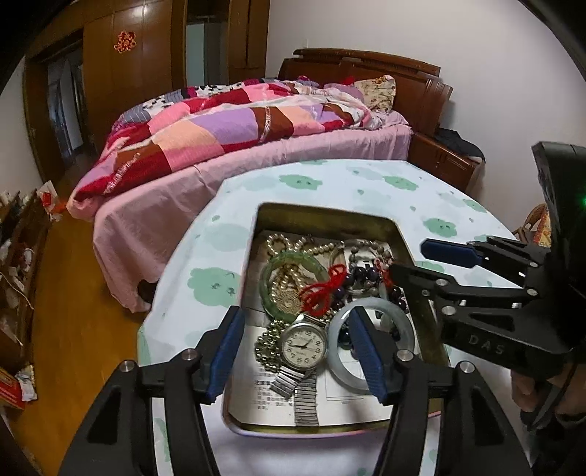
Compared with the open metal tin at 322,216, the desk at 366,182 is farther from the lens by 5 inches.
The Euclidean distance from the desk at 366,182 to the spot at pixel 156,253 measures 28 inches.
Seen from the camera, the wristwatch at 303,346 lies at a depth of 6 inches.
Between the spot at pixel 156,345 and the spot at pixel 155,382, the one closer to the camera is the spot at pixel 155,382.
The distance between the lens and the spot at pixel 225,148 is 29 inches.
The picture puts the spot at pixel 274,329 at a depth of 6 inches.
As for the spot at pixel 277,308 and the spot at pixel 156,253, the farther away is the spot at pixel 156,253.
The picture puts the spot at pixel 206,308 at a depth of 7 inches.
